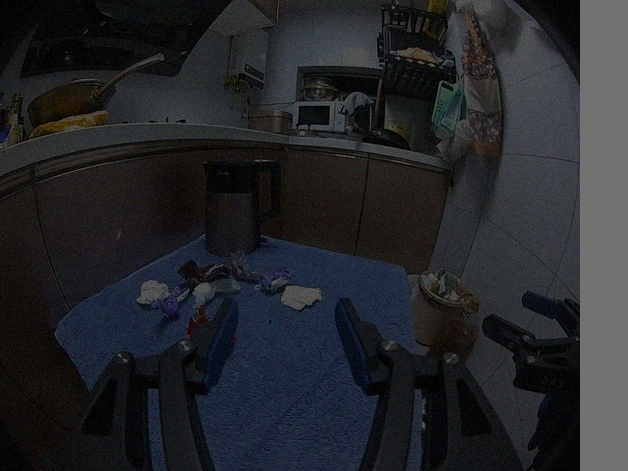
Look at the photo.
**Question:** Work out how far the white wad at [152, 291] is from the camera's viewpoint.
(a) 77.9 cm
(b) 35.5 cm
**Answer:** (b) 35.5 cm

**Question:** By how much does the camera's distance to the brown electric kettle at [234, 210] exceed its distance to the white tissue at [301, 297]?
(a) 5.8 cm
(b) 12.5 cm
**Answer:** (b) 12.5 cm

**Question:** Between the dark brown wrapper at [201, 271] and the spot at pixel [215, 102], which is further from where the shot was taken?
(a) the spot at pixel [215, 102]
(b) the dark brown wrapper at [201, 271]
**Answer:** (a) the spot at pixel [215, 102]

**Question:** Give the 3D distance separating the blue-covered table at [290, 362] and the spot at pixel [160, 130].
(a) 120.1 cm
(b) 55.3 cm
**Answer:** (b) 55.3 cm

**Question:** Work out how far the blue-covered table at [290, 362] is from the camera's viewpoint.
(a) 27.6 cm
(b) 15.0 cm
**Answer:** (a) 27.6 cm

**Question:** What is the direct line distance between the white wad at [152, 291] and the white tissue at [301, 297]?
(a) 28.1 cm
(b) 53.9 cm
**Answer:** (a) 28.1 cm

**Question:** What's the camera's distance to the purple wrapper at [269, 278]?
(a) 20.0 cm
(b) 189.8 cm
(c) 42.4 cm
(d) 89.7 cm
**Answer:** (c) 42.4 cm

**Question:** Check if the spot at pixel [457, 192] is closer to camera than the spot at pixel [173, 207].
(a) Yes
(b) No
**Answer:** (b) No

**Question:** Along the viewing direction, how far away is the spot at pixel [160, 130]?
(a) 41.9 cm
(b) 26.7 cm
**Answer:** (a) 41.9 cm

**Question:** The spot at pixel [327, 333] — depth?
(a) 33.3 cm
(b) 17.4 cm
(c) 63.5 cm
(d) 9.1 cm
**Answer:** (a) 33.3 cm

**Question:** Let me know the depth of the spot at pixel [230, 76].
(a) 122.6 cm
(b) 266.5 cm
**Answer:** (a) 122.6 cm

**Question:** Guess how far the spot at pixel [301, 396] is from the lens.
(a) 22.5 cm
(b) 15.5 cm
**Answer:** (a) 22.5 cm

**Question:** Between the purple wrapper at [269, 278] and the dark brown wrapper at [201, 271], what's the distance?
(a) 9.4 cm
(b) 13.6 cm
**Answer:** (b) 13.6 cm

